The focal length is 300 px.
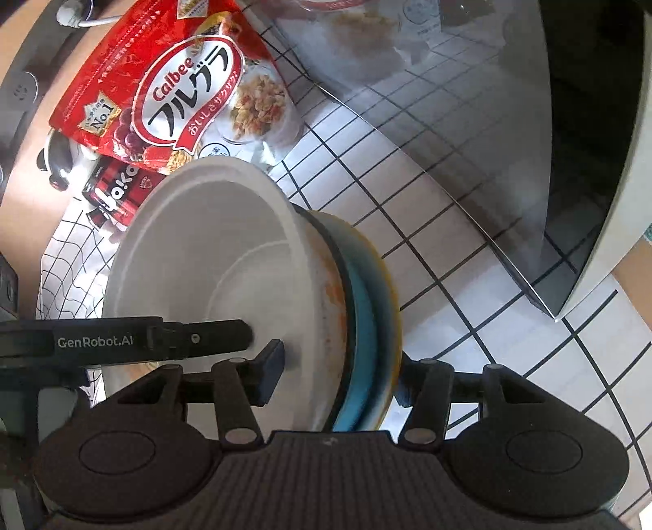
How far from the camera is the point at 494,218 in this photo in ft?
0.451

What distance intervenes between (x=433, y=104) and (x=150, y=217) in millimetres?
140

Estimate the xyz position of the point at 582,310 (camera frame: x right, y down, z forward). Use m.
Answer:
(0.133, 0.019, 0.120)

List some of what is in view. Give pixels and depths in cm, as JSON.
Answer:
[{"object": "bag", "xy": [175, 85], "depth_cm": 24.0}, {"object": "case", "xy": [549, 162], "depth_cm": 6.1}]

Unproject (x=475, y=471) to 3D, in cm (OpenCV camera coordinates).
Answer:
(2.6, 3.6, 4.2)

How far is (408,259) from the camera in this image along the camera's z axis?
0.194 m

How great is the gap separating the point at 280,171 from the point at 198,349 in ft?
0.777

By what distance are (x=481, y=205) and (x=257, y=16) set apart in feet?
1.005

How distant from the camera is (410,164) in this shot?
224 millimetres

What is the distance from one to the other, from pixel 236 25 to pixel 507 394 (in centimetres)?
36.9

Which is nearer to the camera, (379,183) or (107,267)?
(379,183)

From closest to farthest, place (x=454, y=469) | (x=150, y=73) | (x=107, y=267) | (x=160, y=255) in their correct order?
(x=454, y=469), (x=160, y=255), (x=150, y=73), (x=107, y=267)

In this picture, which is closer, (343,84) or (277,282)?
(277,282)

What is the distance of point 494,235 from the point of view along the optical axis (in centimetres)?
15.7

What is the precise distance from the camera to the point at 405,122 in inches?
6.91

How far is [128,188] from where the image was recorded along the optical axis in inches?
11.13

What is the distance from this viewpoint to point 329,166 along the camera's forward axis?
0.901 ft

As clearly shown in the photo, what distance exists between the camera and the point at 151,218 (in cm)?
12.9
